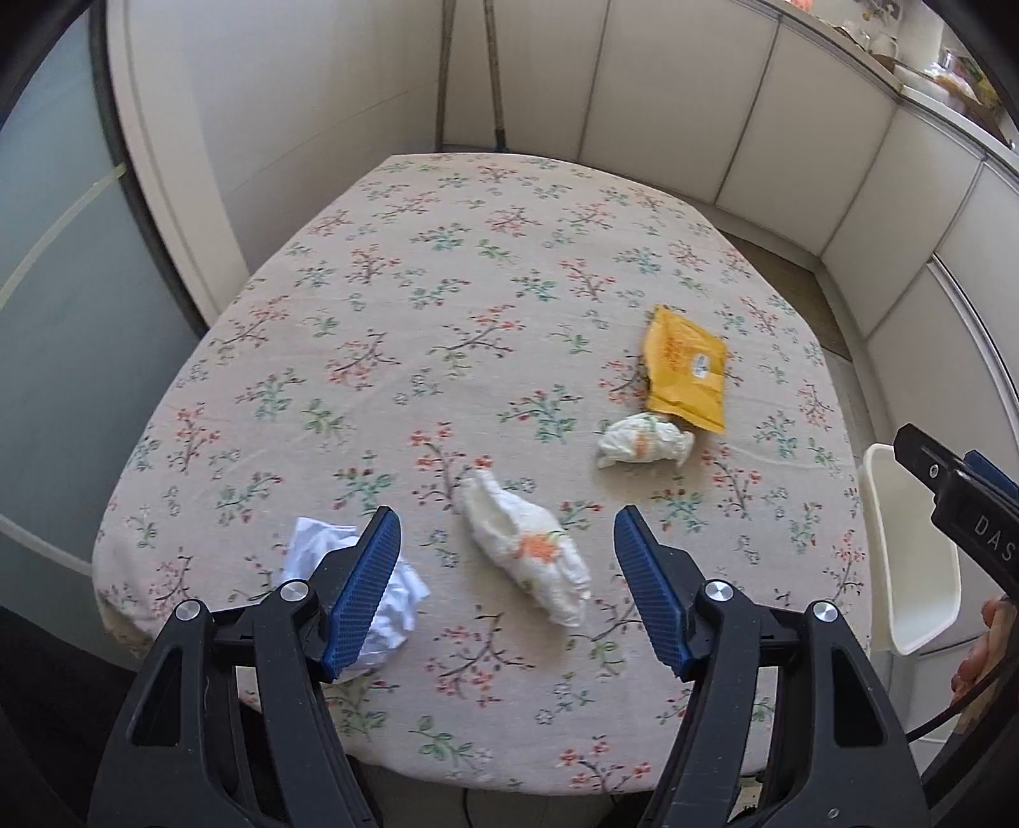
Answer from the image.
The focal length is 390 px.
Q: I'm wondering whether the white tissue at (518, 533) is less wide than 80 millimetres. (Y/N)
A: Y
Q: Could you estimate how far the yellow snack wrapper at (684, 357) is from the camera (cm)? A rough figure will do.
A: about 28 centimetres
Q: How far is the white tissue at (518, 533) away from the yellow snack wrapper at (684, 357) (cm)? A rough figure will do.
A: about 19 centimetres
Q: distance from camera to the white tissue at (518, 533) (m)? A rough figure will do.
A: about 0.19 metres
